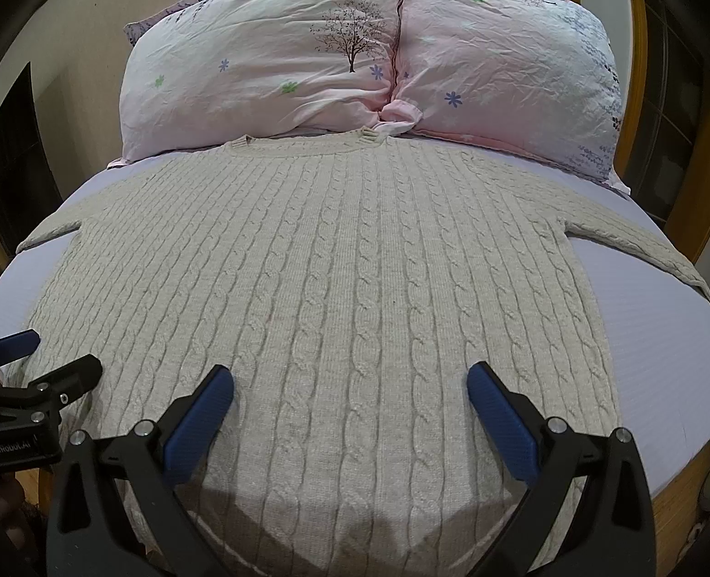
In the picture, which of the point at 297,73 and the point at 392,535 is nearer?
the point at 392,535

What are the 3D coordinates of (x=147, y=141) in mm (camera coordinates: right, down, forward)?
(-382, -278, 364)

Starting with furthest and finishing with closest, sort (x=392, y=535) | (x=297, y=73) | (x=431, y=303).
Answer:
(x=297, y=73) > (x=431, y=303) > (x=392, y=535)

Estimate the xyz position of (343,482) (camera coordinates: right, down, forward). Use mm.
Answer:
(-4, 75, 91)

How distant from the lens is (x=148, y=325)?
138 mm

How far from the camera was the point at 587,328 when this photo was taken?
0.449ft

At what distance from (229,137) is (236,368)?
403 millimetres

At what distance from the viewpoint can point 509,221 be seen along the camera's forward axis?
219 millimetres

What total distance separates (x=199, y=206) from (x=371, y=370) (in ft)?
0.74

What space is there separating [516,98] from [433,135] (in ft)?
0.50

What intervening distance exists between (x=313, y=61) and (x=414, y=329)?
0.41 metres

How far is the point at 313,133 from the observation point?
1.235 ft

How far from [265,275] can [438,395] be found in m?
0.12

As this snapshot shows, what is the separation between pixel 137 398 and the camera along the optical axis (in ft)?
0.34

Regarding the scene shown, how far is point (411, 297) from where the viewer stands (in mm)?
158

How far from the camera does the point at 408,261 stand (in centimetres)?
18.0

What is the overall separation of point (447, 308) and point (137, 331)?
0.613 feet

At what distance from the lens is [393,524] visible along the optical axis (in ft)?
0.26

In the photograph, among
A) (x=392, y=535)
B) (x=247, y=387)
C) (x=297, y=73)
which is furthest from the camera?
(x=297, y=73)

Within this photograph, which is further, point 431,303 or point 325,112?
point 325,112

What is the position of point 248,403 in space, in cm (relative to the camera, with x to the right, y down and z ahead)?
(-4.7, 5.1, 11.2)

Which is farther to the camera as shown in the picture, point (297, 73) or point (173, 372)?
point (297, 73)

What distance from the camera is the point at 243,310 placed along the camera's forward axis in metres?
0.15
